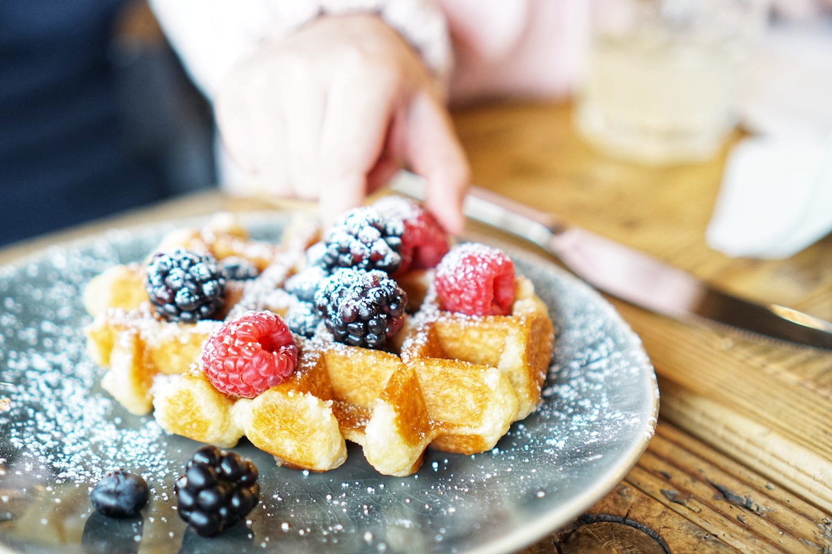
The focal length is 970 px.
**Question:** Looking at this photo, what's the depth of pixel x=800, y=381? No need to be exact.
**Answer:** 11 inches.

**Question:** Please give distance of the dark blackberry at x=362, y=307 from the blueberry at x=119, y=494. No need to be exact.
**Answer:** 3 inches.

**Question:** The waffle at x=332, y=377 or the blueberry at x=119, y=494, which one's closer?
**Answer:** The blueberry.

